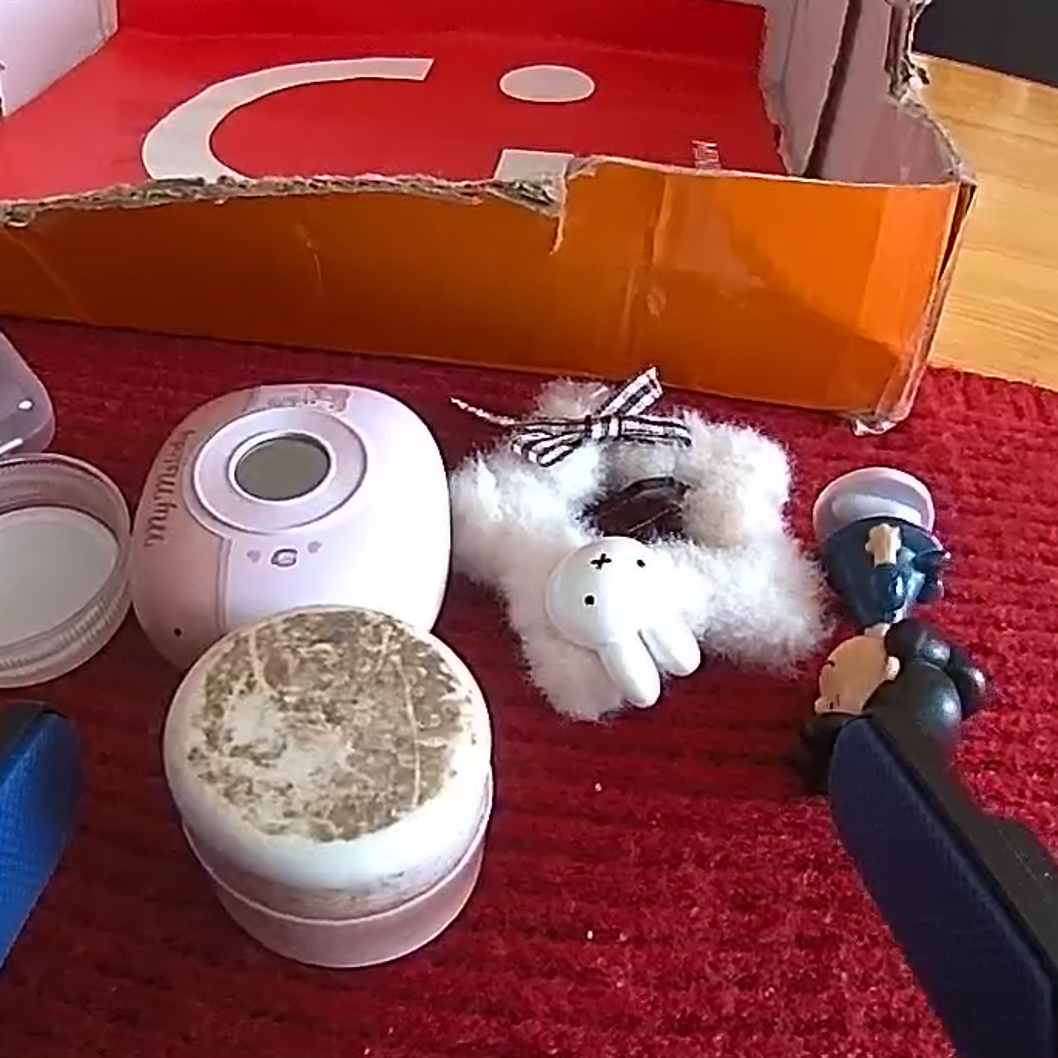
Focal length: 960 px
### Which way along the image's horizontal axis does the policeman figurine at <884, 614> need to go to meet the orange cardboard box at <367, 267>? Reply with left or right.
Left

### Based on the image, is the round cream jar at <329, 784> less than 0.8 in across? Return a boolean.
False

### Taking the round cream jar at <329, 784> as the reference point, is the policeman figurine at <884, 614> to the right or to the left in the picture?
Right

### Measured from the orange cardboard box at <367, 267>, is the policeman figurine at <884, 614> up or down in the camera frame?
Down

